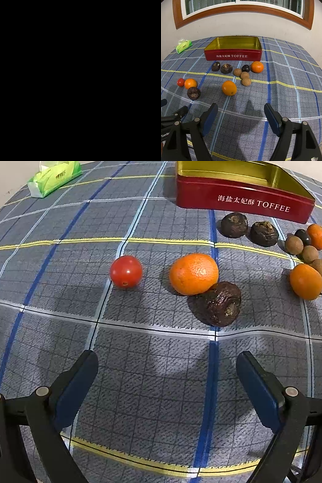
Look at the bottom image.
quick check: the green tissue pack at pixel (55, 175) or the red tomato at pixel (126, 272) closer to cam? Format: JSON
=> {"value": "red tomato"}
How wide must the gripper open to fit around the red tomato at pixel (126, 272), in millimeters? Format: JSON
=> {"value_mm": 30}
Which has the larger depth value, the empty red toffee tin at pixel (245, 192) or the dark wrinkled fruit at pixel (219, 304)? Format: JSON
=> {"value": "empty red toffee tin"}
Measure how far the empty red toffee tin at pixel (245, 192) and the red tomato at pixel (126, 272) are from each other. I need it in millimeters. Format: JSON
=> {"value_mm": 200}
